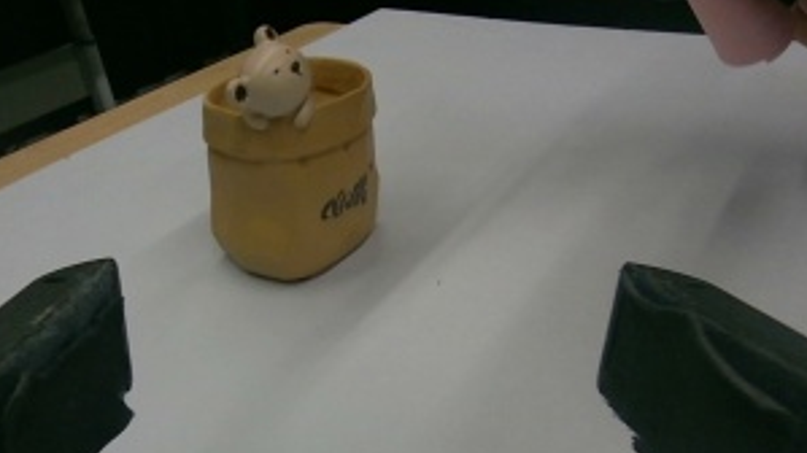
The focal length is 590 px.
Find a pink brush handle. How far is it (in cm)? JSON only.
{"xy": [746, 17], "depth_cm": 25.6}
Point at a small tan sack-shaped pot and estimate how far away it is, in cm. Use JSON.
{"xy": [292, 173], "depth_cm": 23.9}
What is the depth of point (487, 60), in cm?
48.9
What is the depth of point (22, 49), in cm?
163.5
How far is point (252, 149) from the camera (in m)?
0.235
